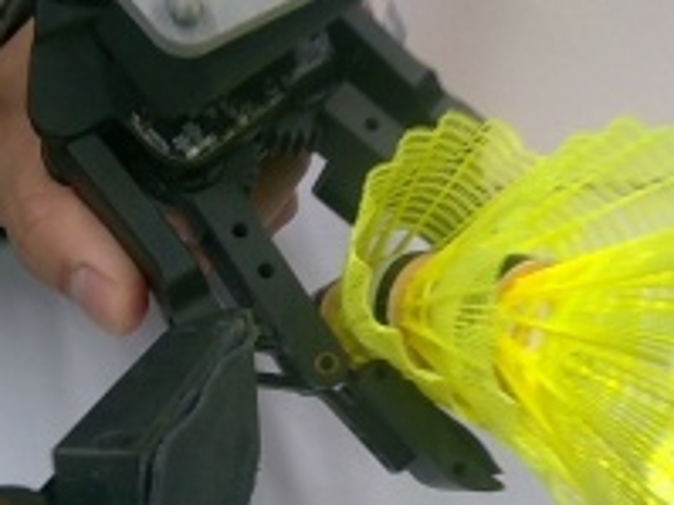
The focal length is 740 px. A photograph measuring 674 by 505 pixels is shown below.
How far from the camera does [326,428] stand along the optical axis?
241 millimetres

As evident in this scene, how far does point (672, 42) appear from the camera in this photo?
26.9 centimetres

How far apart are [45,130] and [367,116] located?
0.070m

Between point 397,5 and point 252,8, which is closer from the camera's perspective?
point 252,8

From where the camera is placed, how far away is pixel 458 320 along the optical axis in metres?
0.151

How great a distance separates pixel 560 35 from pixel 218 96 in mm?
152

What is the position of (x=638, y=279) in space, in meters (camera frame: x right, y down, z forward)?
(0.060, 0.005, 0.139)

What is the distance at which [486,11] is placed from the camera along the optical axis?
24.9cm

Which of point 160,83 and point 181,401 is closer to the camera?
point 181,401

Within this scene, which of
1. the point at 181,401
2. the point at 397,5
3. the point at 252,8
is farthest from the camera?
the point at 397,5

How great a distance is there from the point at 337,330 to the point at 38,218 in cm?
7.1

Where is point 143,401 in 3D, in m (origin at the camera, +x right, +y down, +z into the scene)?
(-0.019, 0.015, 0.076)

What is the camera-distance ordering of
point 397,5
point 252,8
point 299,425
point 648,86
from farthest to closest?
point 648,86 > point 397,5 > point 299,425 > point 252,8

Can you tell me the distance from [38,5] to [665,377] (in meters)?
0.145

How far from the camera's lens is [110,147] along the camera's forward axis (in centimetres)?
16.2

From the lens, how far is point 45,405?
0.766ft

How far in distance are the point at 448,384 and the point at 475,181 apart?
46mm

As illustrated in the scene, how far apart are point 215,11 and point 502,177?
68 mm

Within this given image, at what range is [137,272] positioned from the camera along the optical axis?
0.543 feet

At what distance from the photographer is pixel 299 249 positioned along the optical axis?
0.287m

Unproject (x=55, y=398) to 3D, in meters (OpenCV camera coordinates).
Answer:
(-0.085, 0.045, 0.235)

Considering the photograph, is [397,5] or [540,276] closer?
[540,276]

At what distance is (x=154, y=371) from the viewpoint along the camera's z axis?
0.083m
